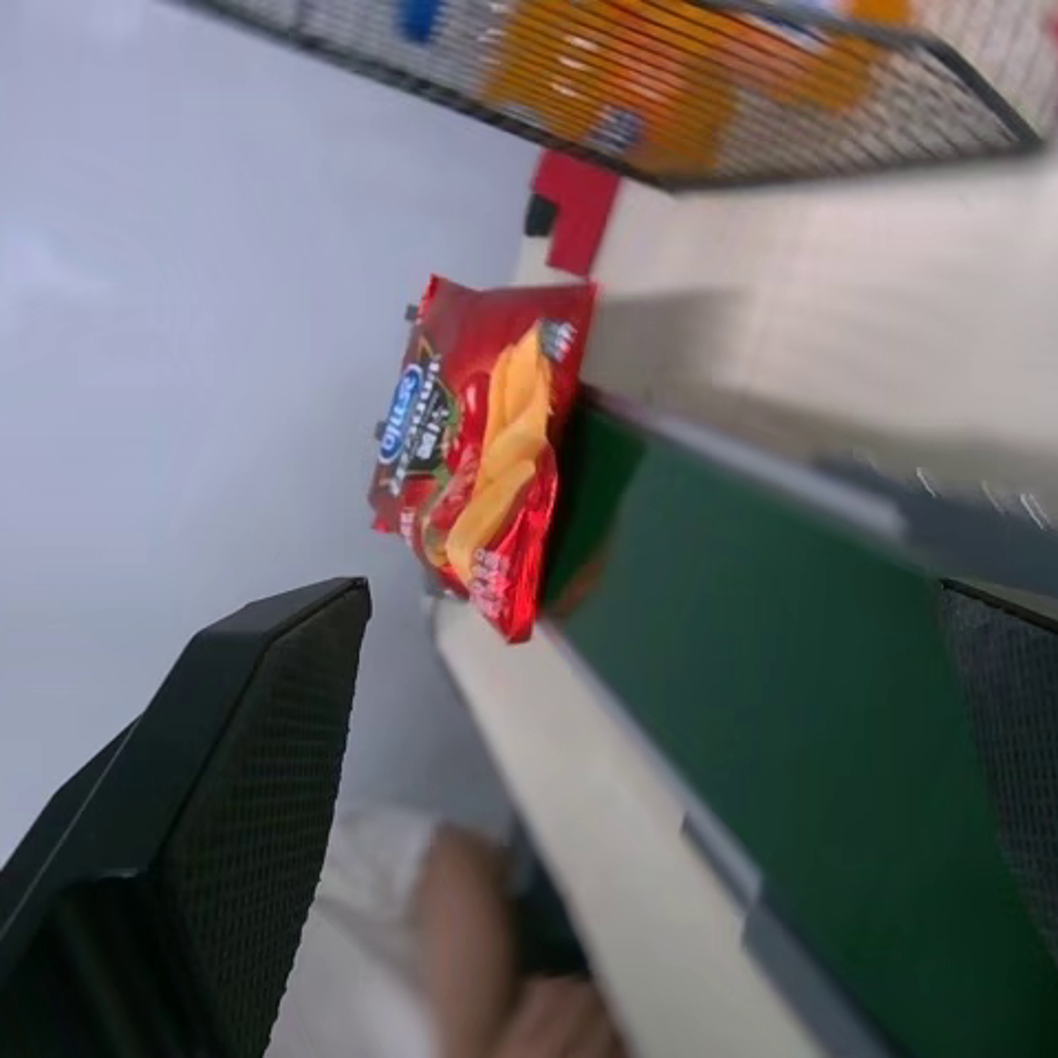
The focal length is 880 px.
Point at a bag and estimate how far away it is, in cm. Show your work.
Position in the image: (477, 450)
Edge pixels: (445, 590), (500, 290)
Apparent span = √((500 - 445)² + (590 - 290)²) = 305 px
True span ≈ 13.8 cm
Depth = focal length · true span / apparent span = 880 · 13.8 / 305 = 39.8 cm
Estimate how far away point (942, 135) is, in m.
0.283
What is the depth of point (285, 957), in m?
0.075
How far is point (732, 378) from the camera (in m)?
0.380
